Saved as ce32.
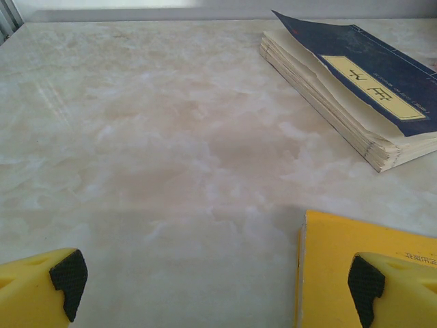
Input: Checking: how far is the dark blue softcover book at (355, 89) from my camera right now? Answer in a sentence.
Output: Measured from the camera, the dark blue softcover book at (355, 89) is 8.0in away.
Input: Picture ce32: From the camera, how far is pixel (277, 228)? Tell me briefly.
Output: The z-distance from the camera to pixel (277, 228) is 6.7in.
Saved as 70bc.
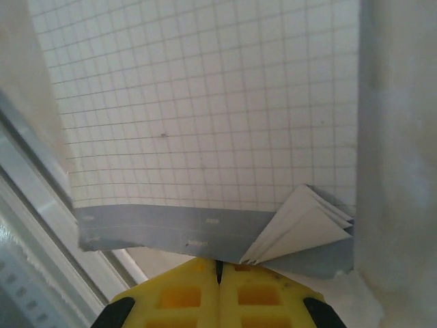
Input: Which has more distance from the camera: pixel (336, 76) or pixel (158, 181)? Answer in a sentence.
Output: Of pixel (158, 181) and pixel (336, 76), the one with the larger depth is pixel (158, 181).
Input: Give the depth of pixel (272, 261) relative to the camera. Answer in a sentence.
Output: Judging by eye, pixel (272, 261) is 3.4in from the camera.
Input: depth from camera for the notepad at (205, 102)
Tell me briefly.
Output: The notepad at (205, 102) sits 3.3in from the camera.
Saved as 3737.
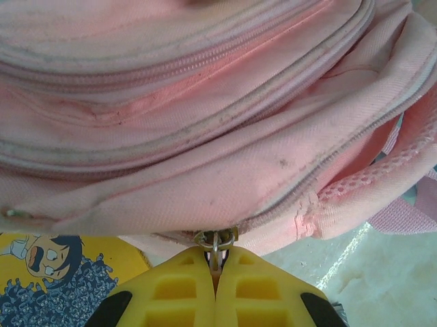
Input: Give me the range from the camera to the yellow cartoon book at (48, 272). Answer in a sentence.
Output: The distance between the camera and the yellow cartoon book at (48, 272) comes out to 8.2in.
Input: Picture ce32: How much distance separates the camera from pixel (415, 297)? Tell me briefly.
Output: The image puts pixel (415, 297) at a depth of 2.5in.
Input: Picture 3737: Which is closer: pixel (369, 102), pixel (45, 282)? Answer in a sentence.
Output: Of pixel (369, 102) and pixel (45, 282), the lower depth value goes to pixel (369, 102).
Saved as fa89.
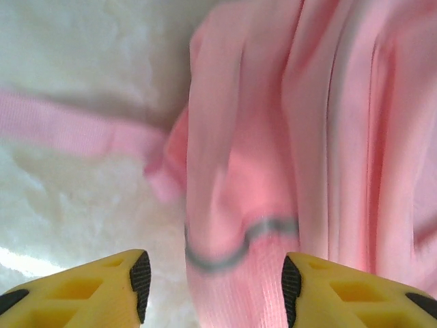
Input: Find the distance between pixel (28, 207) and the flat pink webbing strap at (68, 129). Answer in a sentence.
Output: The straight-line distance between pixel (28, 207) and the flat pink webbing strap at (68, 129) is 2.1in.
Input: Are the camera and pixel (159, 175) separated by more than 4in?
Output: yep
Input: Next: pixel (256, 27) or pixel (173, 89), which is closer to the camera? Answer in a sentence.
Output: Out of pixel (256, 27) and pixel (173, 89), closest to the camera is pixel (256, 27).
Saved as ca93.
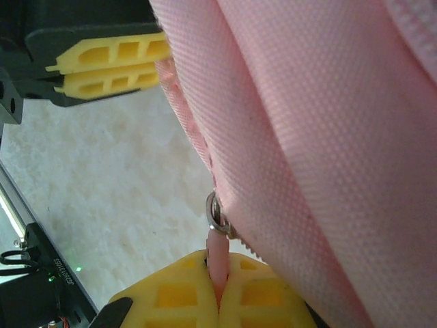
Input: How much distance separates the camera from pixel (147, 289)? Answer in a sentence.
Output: Seen from the camera, pixel (147, 289) lies at a depth of 2.7in.
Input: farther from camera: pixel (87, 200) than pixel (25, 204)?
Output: nope
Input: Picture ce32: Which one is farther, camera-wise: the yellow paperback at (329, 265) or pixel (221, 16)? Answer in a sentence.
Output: Between the yellow paperback at (329, 265) and pixel (221, 16), the one lying at greater depth is pixel (221, 16).
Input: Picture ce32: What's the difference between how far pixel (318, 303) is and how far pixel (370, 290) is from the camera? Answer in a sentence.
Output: Along the optical axis, pixel (318, 303) is offset behind pixel (370, 290) by 1.6in.
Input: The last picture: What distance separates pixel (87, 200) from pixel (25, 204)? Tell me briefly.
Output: Measured point to point, pixel (87, 200) and pixel (25, 204) are 7.1in apart.
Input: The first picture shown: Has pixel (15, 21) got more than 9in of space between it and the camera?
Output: yep
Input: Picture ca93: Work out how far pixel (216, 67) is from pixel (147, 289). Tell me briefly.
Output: The distance from pixel (216, 67) to pixel (147, 289) is 2.2in.
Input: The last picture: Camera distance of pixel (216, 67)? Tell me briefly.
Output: Pixel (216, 67) appears at a camera distance of 2.2in.
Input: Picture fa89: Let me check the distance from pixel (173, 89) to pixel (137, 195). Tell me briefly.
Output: The Euclidean distance from pixel (173, 89) to pixel (137, 195) measures 3.1in.
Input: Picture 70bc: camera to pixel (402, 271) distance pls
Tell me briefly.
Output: Pixel (402, 271) is at a depth of 3.1in.
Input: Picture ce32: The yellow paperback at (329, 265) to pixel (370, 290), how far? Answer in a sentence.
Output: The straight-line distance between the yellow paperback at (329, 265) and pixel (370, 290) is 2.1in.
